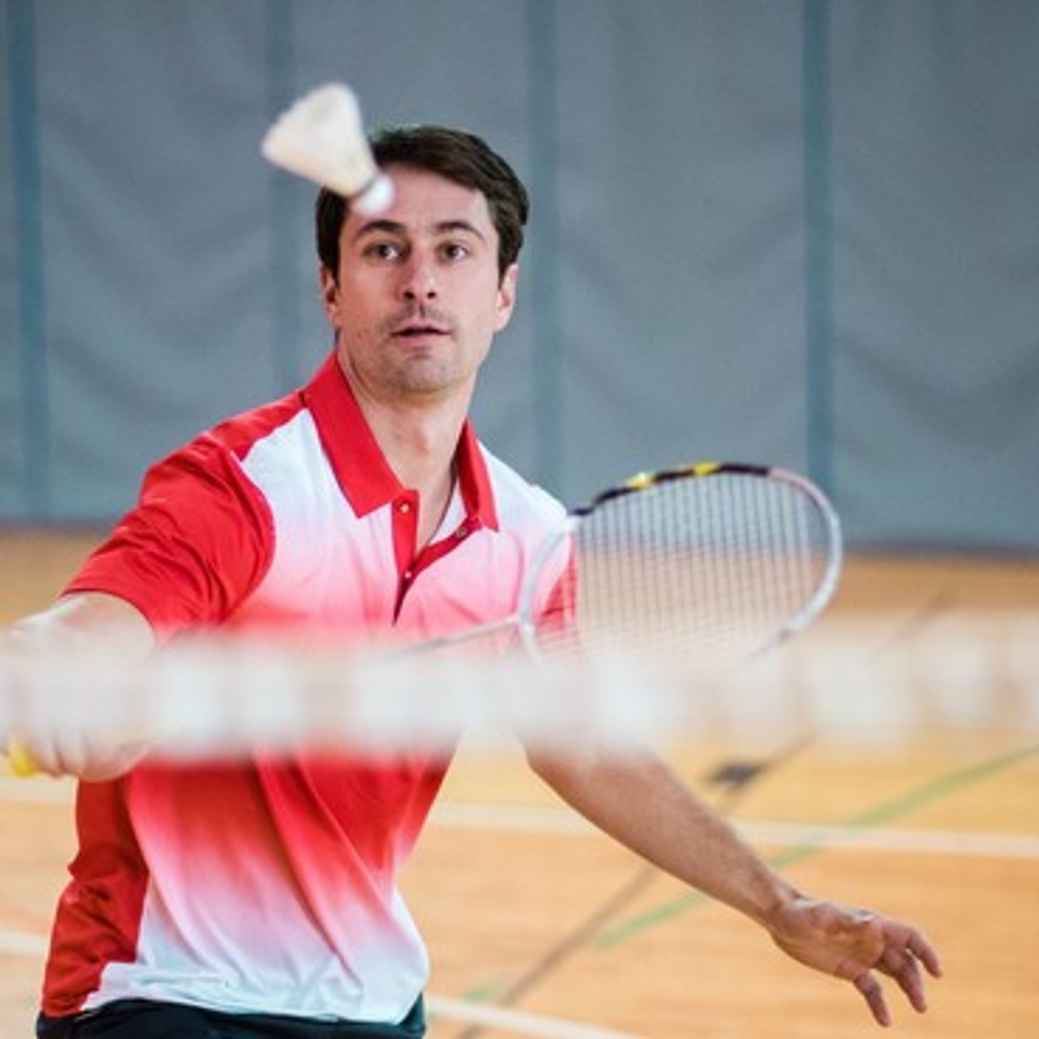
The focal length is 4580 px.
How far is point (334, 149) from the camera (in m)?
4.457
